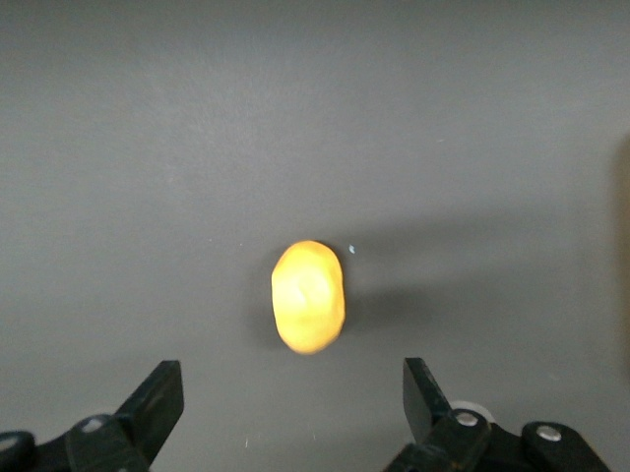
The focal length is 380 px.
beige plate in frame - no
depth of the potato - 30cm
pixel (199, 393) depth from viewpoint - 36cm
